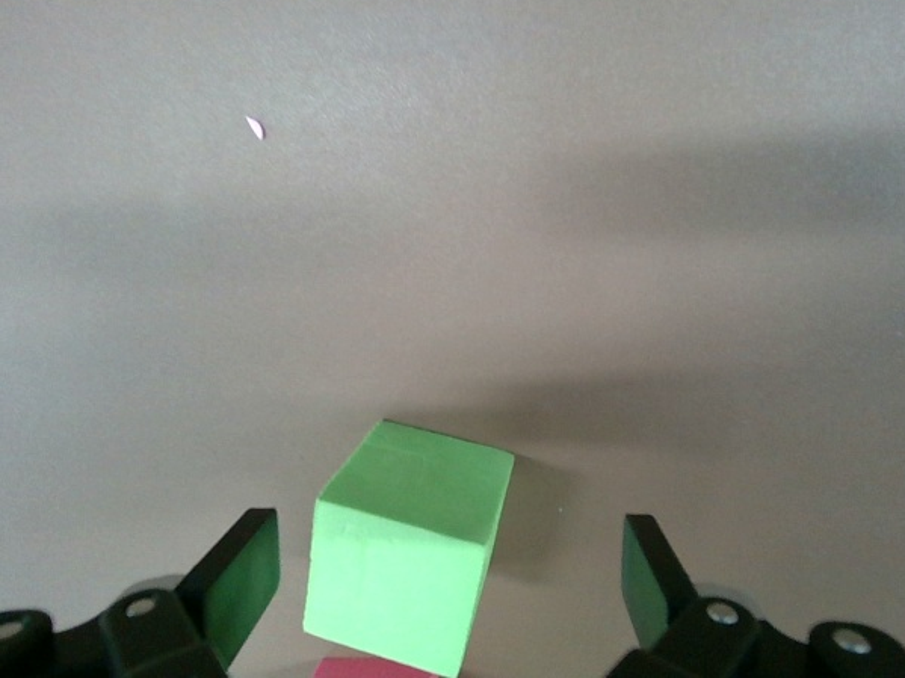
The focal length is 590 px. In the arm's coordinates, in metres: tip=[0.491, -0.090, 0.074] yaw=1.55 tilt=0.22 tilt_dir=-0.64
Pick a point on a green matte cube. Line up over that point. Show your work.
Green matte cube: pixel (408, 542)
Spot straight below the gripper: (488, 421)
Gap right in the image ≈ -0.020 m
Gap up in the image ≈ -0.017 m
Image right, in the arm's axes = (cos(yaw), sin(yaw)) = (cos(1.55), sin(1.55)) = (0.021, 1.000)
Image up, in the arm's axes = (-sin(yaw), cos(yaw)) = (-1.000, 0.021)
Move = gap right × image right + gap up × image up = -0.020 × (0.021, 1.000) + (-0.017) × (-1.000, 0.021) = (0.017, -0.020) m
Target = tip + move = (0.491, -0.090) + (0.017, -0.020) = (0.508, -0.110) m
Length of the move = √(0.017² + (-0.020)²) = 0.026 m
Lined up before the move (within 0.02 m)? 0.026 ≥ 0.02, so no
